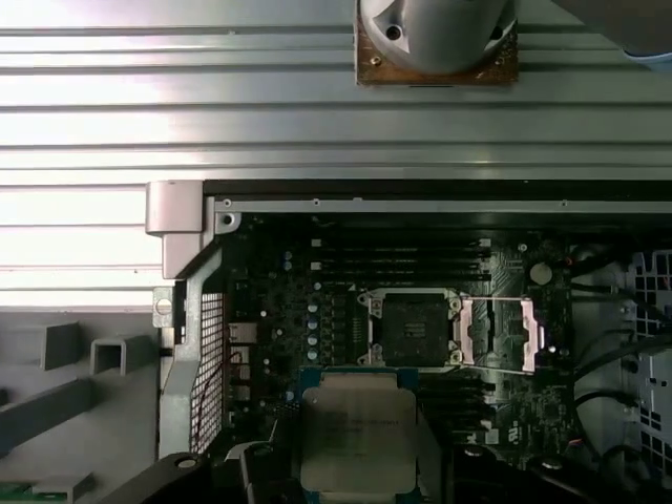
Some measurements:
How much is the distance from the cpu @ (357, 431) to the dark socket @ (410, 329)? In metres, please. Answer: 0.229 metres
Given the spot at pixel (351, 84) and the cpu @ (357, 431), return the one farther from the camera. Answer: The spot at pixel (351, 84)
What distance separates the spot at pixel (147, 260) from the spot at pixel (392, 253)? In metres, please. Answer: 0.234 metres
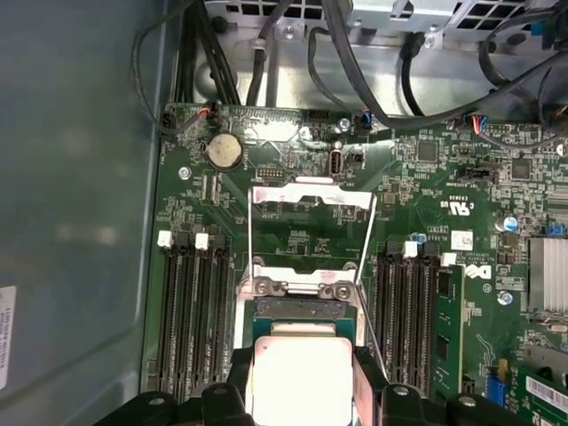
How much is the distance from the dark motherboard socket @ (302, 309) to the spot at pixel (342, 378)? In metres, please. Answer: 0.033 metres
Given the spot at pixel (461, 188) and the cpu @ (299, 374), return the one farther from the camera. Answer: The spot at pixel (461, 188)
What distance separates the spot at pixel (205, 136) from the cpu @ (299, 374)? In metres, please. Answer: 0.143 metres
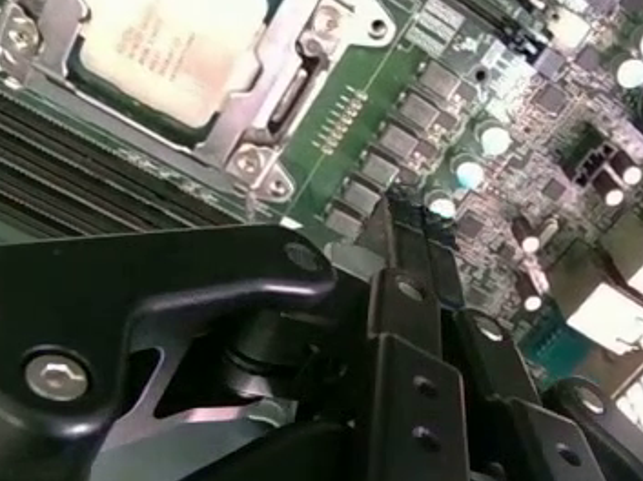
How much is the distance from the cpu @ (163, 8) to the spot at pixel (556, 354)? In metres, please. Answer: 0.163 metres
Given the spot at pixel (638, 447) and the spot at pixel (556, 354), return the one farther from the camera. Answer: The spot at pixel (556, 354)
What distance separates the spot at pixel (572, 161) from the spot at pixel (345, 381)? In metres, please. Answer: 0.144 metres
